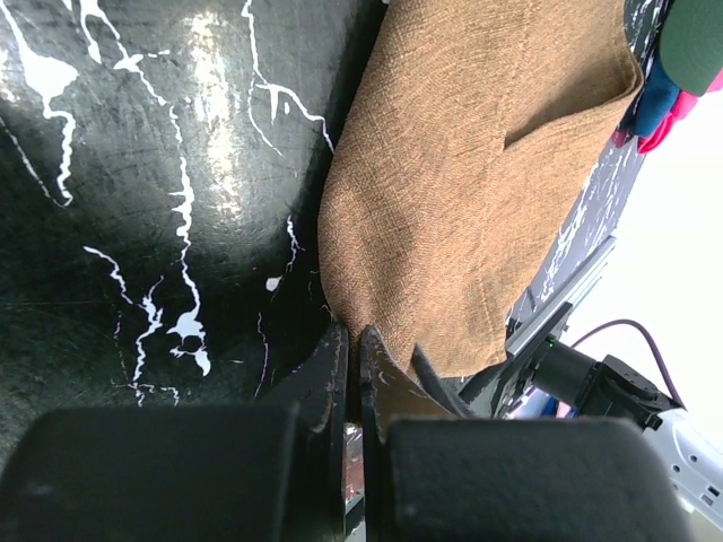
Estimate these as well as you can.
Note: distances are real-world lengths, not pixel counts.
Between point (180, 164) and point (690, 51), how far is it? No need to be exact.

469 millimetres

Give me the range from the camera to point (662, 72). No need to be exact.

409 millimetres

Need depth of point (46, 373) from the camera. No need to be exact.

102 millimetres

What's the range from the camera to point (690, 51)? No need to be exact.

386 millimetres

